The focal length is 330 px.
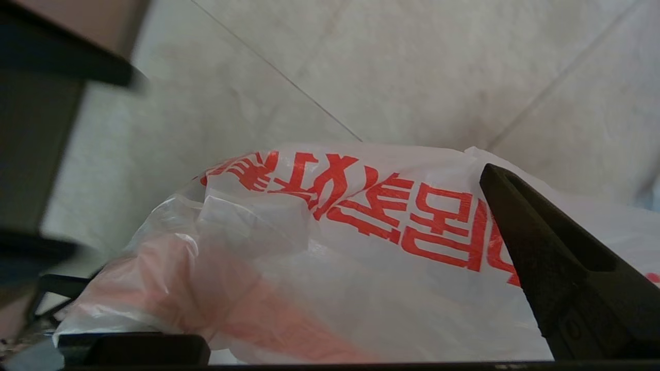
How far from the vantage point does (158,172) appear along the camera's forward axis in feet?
2.201

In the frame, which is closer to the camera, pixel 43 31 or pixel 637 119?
pixel 43 31

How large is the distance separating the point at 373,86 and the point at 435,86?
0.290 ft

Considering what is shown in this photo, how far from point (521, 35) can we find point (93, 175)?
84.7cm

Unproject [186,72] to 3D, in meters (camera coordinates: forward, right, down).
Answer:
(0.593, -0.256, -0.204)

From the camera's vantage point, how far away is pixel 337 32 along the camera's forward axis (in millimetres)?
490

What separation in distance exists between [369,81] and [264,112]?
0.186 metres

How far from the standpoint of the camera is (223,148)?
1.988 feet

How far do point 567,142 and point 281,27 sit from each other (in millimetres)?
438

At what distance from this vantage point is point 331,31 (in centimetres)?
49.3

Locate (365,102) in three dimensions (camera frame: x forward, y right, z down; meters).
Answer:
(0.500, 0.053, -0.126)

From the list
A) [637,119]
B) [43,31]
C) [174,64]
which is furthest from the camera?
[174,64]

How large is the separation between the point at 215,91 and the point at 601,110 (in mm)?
571

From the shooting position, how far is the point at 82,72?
14.6 cm

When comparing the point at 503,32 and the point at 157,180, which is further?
the point at 157,180

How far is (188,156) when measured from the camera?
2.089 feet

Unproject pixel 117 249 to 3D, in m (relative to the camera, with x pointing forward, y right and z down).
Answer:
(0.766, -0.493, 0.145)

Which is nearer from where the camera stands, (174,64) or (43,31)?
(43,31)

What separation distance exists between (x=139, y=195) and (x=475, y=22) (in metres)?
0.693

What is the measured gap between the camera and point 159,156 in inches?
26.00

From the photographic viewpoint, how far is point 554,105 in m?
0.424

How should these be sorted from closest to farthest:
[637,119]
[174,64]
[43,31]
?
[43,31]
[637,119]
[174,64]

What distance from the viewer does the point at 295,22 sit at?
1.665 ft
